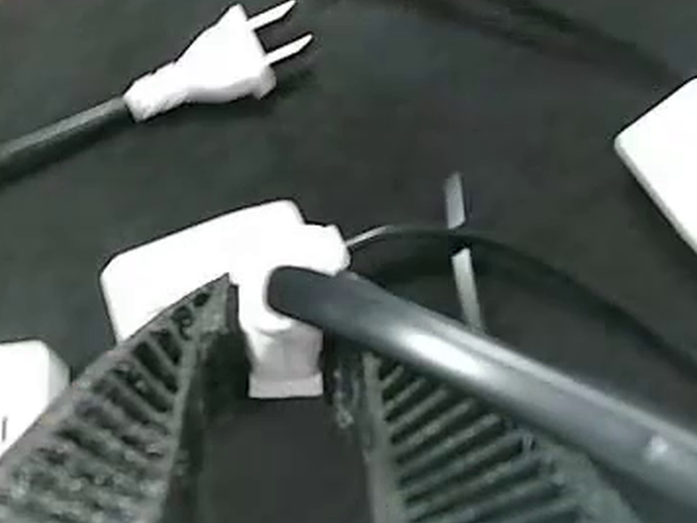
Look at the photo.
Depth-wise, of the spot at pixel x=4, y=500 and the white plug at x=286, y=361, the nearer is the spot at pixel x=4, y=500.
Of the two, the spot at pixel x=169, y=473 and the spot at pixel x=586, y=118, the one nearest the camera is the spot at pixel x=169, y=473.
Comparing the spot at pixel x=163, y=422 with the spot at pixel x=433, y=96, the nearer to the camera is the spot at pixel x=163, y=422.
